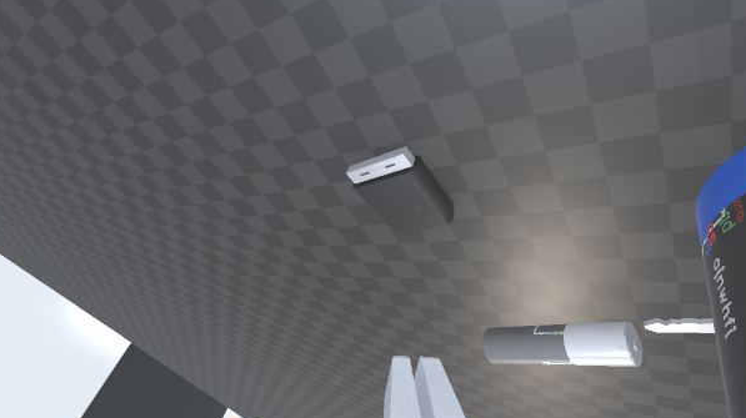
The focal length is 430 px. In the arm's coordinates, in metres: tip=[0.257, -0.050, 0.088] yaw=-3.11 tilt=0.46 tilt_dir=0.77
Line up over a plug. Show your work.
Plug: at (402, 191)
Where the gripper would land: (467, 151)
Gap right in the image ≈ -0.017 m
Gap up in the image ≈ -0.018 m
Image right, in the arm's axes = (cos(yaw), sin(yaw)) = (cos(-3.11), sin(-3.11)) = (-1.000, -0.032)
Image up, in the arm's axes = (-sin(yaw), cos(yaw)) = (0.032, -1.000)
Move = gap right × image right + gap up × image up = -0.017 × (-1.000, -0.032) + (-0.018) × (0.032, -1.000) = (0.016, 0.019) m
New position = tip + move = (0.257, -0.050) + (0.016, 0.019) = (0.273, -0.031) m
Length of the move = √(0.016² + 0.019²) = 0.025 m
Lined up to begin with (within 0.02 m)? 0.025 ≥ 0.02, so no
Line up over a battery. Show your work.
Battery: at (565, 345)
Where the gripper would land: (467, 151)
Gap right in the image ≈ 0.071 m
Gap up in the image ≈ -0.083 m
Image right, in the arm's axes = (cos(yaw), sin(yaw)) = (cos(-3.11), sin(-3.11)) = (-1.000, -0.032)
Image up, in the arm's axes = (-sin(yaw), cos(yaw)) = (0.032, -1.000)
Move = gap right × image right + gap up × image up = 0.071 × (-1.000, -0.032) + (-0.083) × (0.032, -1.000) = (-0.074, 0.081) m
New position = tip + move = (0.257, -0.050) + (-0.074, 0.081) = (0.183, 0.031) m
Length of the move = √((-0.074)² + 0.081²) = 0.110 m
Lined up to begin with (within 0.02 m)? 0.110 ≥ 0.02, so no
